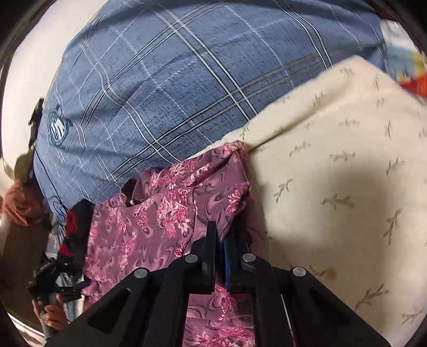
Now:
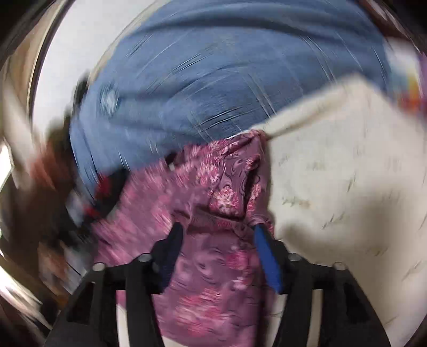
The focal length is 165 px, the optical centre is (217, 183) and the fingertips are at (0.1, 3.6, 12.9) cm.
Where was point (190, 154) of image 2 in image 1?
[149, 184]
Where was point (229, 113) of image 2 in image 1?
[193, 120]
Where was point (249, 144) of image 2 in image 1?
[225, 167]
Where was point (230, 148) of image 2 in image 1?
[198, 176]
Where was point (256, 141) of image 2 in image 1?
[235, 163]
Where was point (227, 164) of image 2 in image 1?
[198, 202]
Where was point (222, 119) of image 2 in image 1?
[184, 130]
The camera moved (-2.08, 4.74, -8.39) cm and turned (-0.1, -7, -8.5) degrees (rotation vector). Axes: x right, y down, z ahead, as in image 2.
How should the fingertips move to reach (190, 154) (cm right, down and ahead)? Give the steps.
In image 1: (149, 184)
Lens distortion: small
Without the rotation = (149, 184) rotated by (0.1, 7, 8.5) degrees = (172, 175)
Parallax in y = 175 − 154 = 21 px
Pixels from centre = 175 − 183 = -8 px
Depth = (focal length × move down − pixels from centre × move ahead) ÷ parallax = (165 × 4.74 − (-8) × (-8.39)) ÷ 21 = (782.1 − 67.12) ÷ 21 = 714.98 ÷ 21 = 34.0 cm
Right of the camera = (x − centre x) × depth ÷ focal length = (190 − 217) × 34.0 ÷ 165 = -5.6 cm
Down from the camera = (y − centre y) × depth ÷ focal length = (154 − 183) × 34.0 ÷ 165 = -6.0 cm
From the fingertips = (right, down, depth) − fingertips = (-5.6, -6.0, 34.0) − (0.1, 3.6, 12.9) = (-5.7, -9.6, 21.1) cm
Between the fingers? no
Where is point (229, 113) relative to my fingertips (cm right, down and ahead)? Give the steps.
In image 1: (193, 120)
Lens distortion: small
Without the rotation = (193, 120) rotated by (0.1, 7, 8.5) degrees = (223, 119)
Parallax in x = 223 − 229 = -6 px, too small to triangulate
Depth ≈ 32.0 cm
Right of the camera ≈ 2.7 cm
Down from the camera ≈ -14.6 cm
From the fingertips = (right, down, depth) − fingertips = (2.7, -14.6, 32.0) − (0.1, 3.6, 12.9) = (2.6, -18.2, 19.1) cm
Between the fingers? no
